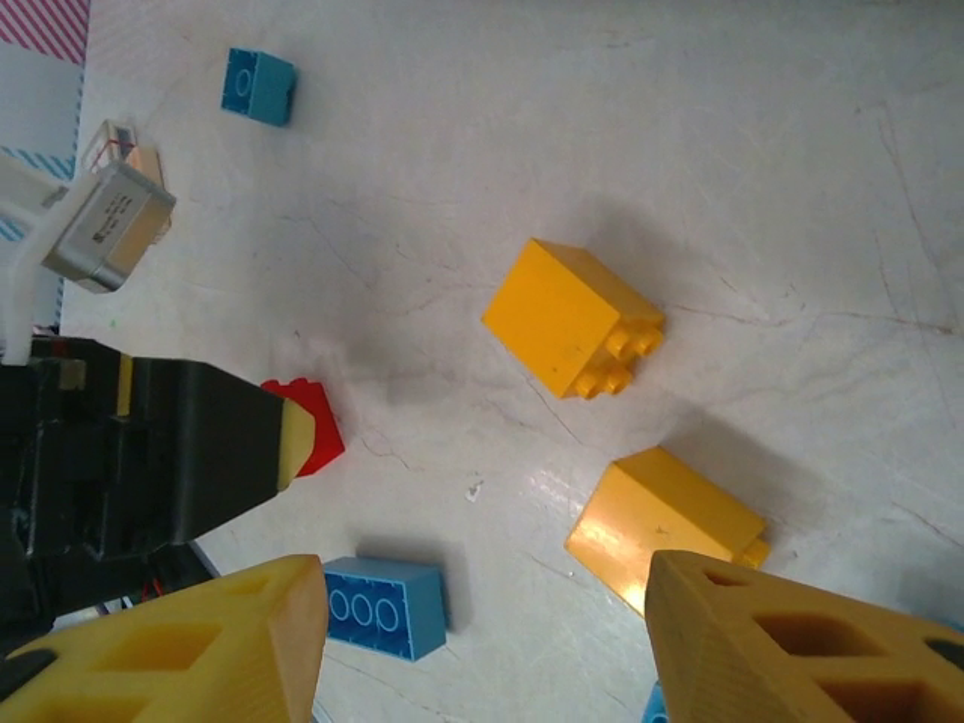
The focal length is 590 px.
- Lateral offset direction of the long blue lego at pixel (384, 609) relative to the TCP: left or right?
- left
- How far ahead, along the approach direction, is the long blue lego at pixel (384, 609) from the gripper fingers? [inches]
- roughly 4.2 in
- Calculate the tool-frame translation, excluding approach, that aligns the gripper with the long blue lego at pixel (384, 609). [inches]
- left: 1.6 in, down: 5.0 in
